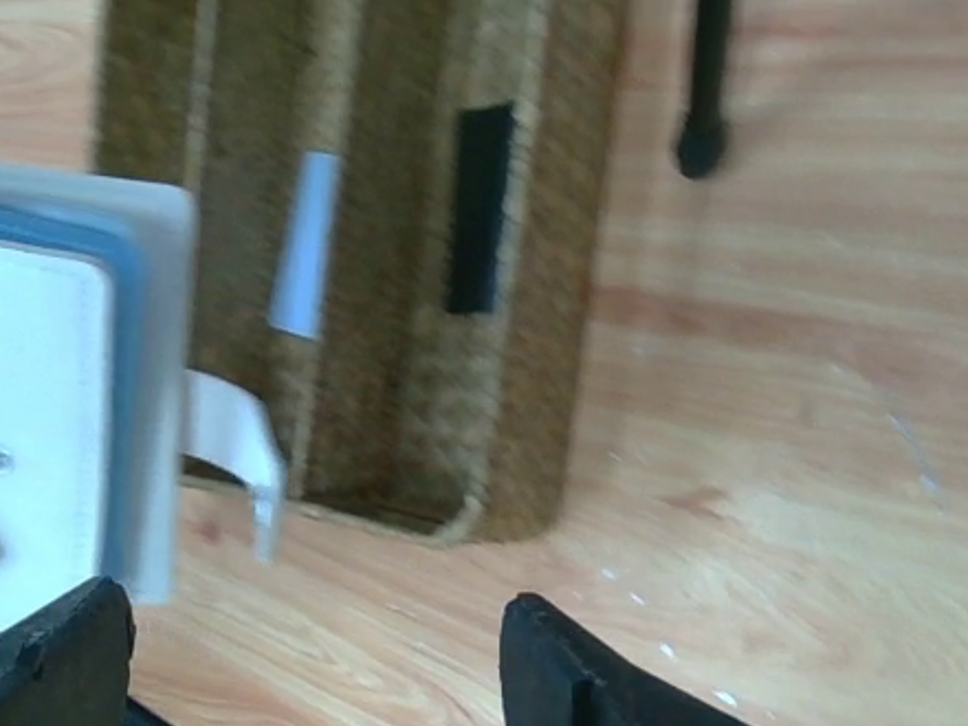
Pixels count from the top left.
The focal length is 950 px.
- end effector to the woven tray at (271, 62) axial: 35.4 centimetres
- L/R offset to the woven tray at (271, 62): left 3.2 centimetres
